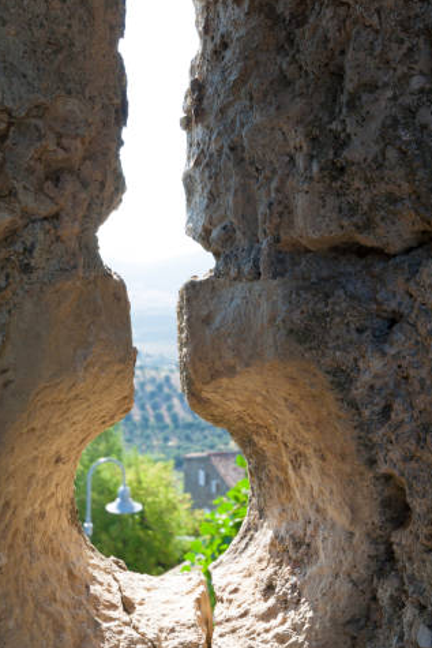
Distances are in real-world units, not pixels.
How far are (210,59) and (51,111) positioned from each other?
679 millimetres

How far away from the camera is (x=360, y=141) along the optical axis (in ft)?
5.12

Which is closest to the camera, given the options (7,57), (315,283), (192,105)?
(7,57)

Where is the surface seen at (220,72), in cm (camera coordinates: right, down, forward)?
(1, -66, 193)

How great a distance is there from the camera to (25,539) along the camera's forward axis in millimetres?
1623

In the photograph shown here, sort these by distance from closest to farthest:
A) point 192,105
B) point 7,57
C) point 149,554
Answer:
point 7,57 → point 192,105 → point 149,554

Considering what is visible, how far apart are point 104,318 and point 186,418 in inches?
1063

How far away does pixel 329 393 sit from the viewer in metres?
1.63

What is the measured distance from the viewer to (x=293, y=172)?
1720 millimetres

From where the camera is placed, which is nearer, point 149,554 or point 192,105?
point 192,105

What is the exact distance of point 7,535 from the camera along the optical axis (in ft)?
5.00

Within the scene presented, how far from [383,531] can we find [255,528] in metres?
0.66

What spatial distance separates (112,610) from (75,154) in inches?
44.3

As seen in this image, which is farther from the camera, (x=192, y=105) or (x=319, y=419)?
(x=192, y=105)

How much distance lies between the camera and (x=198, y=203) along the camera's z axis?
2036 mm

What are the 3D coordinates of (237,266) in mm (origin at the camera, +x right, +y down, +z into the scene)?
(55, -145, 1855)

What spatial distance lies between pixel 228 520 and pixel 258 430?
124 cm

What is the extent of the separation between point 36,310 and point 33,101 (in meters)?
0.41

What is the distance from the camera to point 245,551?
219cm

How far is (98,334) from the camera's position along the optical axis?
156cm

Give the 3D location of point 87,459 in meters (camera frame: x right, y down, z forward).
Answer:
(-1.82, 1.92, 10.33)

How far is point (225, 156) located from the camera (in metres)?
1.90
